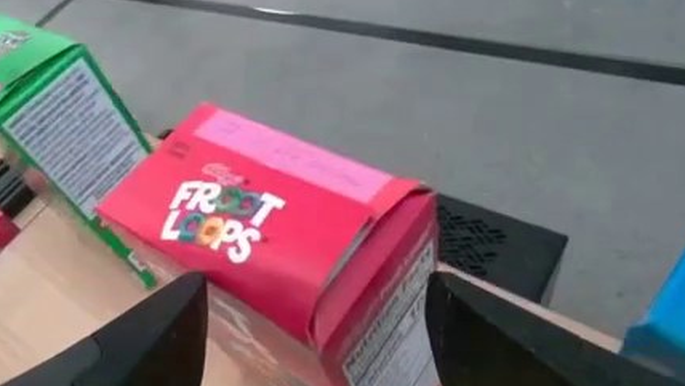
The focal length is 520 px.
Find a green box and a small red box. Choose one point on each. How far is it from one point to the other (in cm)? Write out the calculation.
Green box: pixel (21, 82), depth ~ 18.0 cm
Small red box: pixel (242, 205), depth ~ 11.3 cm
Difference across the image ~ 9.2 cm
Depth difference = 18.0 - 11.3 = 6.7 cm
Straight-line distance = sqrt(difference across the image**2 + depth difference**2) = sqrt(9.2**2 + 6.7**2) = 11.4 cm
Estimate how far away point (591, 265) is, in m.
1.190
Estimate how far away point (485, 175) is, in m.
1.430
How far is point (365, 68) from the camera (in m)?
1.848
